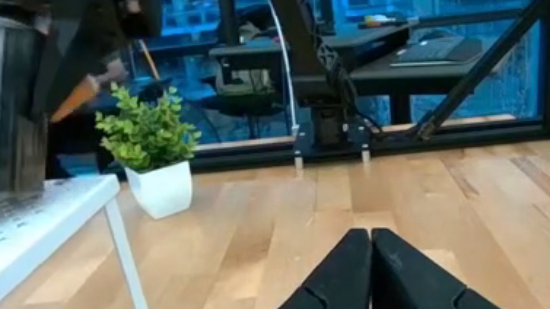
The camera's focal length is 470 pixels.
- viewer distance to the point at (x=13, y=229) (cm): 25.7
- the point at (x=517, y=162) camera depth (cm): 65.8
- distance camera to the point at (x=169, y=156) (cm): 62.6
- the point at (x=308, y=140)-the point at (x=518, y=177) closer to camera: point at (x=518, y=177)
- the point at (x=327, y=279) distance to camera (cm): 7.6
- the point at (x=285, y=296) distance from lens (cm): 43.2
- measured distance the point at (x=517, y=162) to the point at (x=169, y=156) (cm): 48.9
